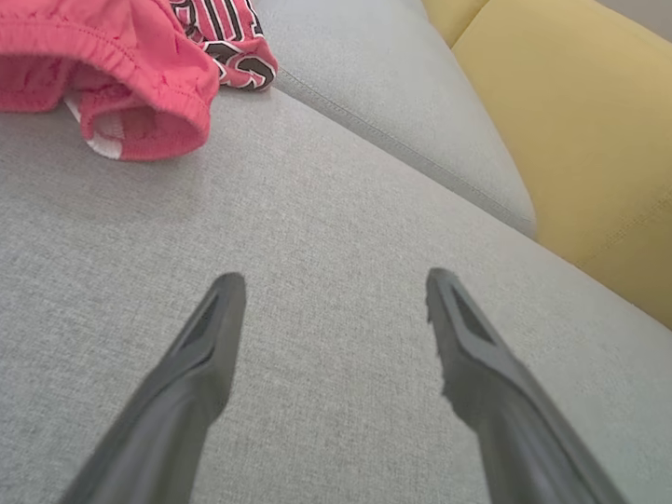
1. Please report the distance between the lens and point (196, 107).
About 23.0 cm.
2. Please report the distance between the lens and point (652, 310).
About 77.9 cm.
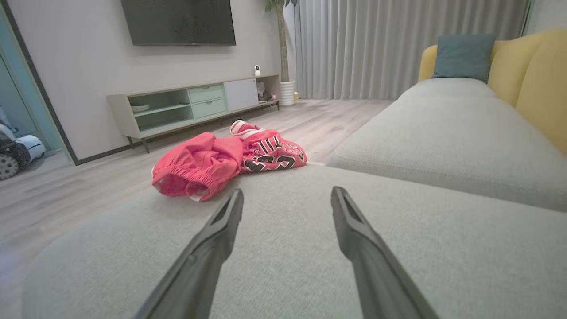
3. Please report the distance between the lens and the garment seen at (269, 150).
About 46.7 cm.
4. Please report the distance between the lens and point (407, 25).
About 284.8 cm.
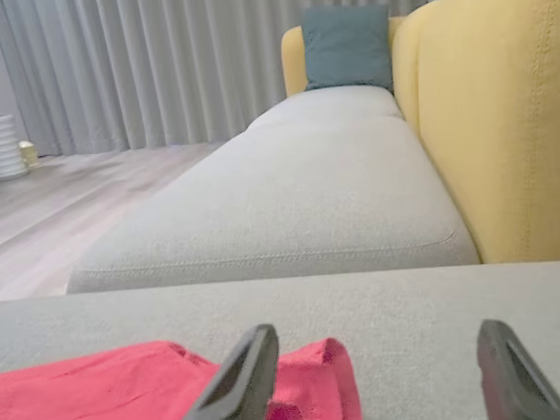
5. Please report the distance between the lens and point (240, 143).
About 136.3 cm.
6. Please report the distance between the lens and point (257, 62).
About 378.3 cm.
